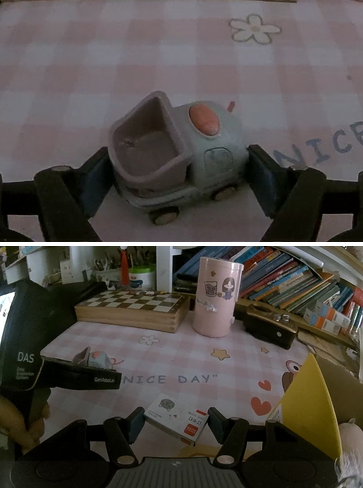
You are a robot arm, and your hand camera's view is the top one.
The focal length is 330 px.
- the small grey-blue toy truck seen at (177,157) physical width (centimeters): 5
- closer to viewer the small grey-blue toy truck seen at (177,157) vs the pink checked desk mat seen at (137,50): small grey-blue toy truck
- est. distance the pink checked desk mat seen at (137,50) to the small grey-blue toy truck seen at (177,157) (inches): 5
